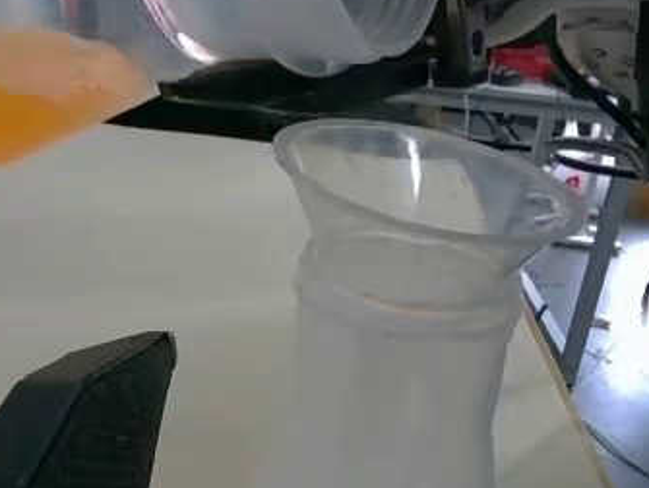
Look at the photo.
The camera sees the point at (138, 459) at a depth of 0.088 meters.
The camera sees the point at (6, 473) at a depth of 0.063 meters.
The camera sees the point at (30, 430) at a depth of 0.068 meters.
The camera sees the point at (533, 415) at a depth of 0.383 meters.
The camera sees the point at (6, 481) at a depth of 0.062 meters.
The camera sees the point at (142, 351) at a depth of 0.092 meters.
